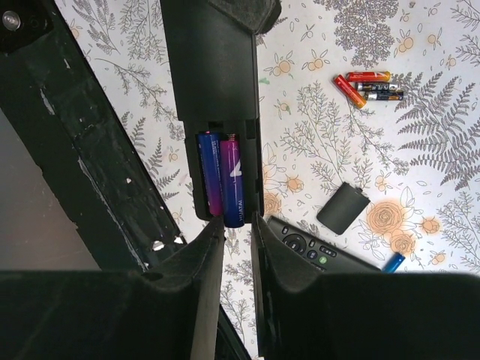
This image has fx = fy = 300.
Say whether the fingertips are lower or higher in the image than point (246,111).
Lower.
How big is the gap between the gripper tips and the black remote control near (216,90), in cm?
6.4 cm.
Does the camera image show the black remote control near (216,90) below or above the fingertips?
Above.
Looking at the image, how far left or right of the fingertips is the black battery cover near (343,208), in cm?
12.3 cm right.
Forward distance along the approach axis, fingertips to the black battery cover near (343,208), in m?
0.120 m.
